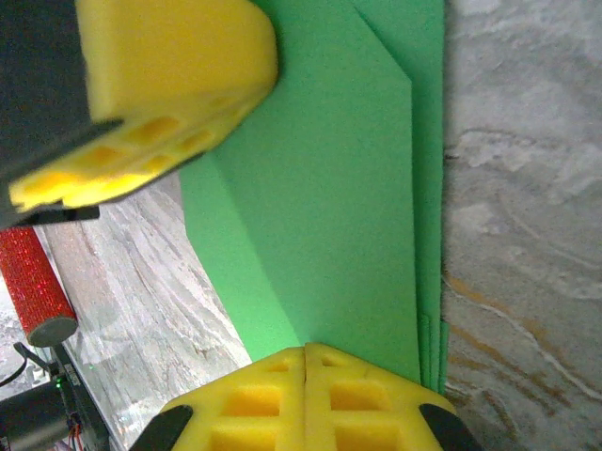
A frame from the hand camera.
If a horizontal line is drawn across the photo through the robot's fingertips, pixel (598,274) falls above it.
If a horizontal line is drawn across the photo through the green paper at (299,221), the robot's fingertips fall below it.
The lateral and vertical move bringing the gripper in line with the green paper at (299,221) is 0.002 metres to the left and 0.035 metres up.
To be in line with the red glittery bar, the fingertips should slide 0.240 metres to the left.
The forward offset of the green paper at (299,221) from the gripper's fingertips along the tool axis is 0.012 metres.
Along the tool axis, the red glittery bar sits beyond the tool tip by 0.203 metres.
